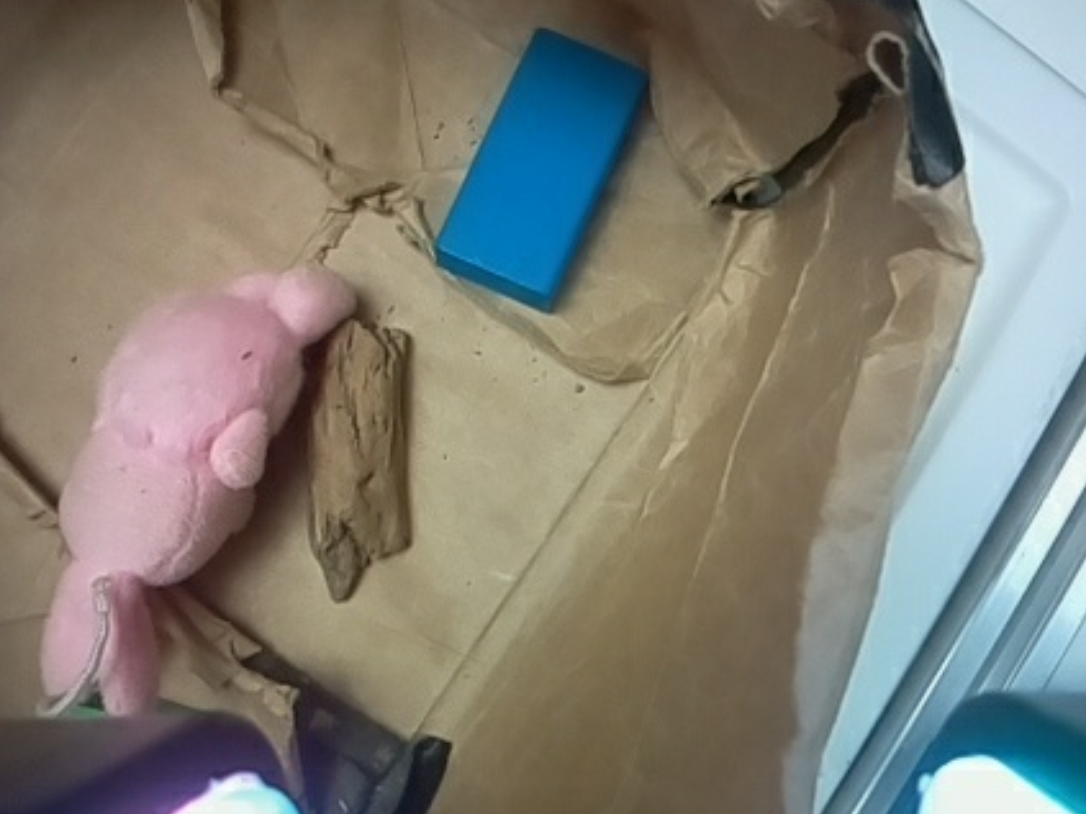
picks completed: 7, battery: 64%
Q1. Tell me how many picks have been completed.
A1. 7 picks have been completed.

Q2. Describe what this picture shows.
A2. A pink plush toy, a rough piece of brown wood and a blue rectangular block lie on crumpled brown paper, with parts of a gripper at the bottom edge.

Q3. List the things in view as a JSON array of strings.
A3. ["pink plush toy", "piece of brown wood", "blue block", "crumpled brown paper", "gripper fingers"]

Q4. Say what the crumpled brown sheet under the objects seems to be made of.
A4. It seems to be made of paper.

Q5. the blue block at x=543, y=165 how wide
[centimetres] Just the number.
A5. 3.0

Q6. Along whichever side is longest, how long is the blue block at x=543, y=165? [centimetres] Just the number.
A6. 6.3

